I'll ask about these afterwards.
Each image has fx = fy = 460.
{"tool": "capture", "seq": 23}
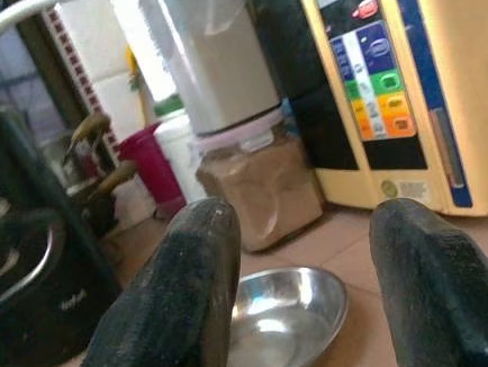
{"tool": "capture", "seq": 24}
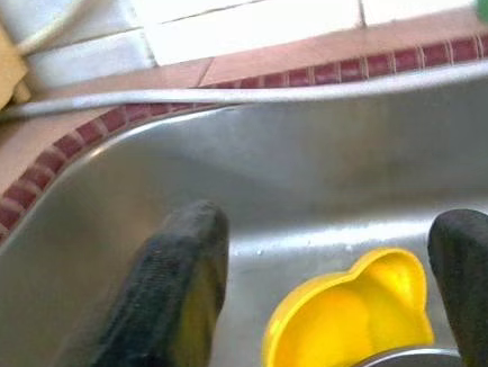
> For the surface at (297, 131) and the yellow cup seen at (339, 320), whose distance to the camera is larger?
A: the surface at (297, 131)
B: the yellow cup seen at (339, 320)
A
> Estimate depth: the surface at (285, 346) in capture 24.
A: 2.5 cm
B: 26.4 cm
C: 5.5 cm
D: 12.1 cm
B
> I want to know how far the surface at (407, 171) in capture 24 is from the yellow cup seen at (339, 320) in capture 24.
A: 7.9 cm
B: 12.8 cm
B
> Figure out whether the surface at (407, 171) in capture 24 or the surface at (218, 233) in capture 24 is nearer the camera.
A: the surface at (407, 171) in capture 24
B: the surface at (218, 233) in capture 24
B
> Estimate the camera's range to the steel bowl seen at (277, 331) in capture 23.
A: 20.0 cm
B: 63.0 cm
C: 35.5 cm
C
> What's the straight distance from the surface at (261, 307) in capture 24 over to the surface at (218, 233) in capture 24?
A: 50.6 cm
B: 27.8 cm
B
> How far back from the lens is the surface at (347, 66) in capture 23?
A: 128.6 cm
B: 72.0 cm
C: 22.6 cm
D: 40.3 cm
D
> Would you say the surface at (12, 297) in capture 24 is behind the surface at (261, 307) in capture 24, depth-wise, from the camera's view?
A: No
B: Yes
A
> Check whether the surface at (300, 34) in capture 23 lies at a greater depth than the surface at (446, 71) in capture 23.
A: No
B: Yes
B
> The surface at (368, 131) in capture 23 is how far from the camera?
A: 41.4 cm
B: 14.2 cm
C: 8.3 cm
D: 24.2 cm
A
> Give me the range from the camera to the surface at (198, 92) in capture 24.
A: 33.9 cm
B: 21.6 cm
A
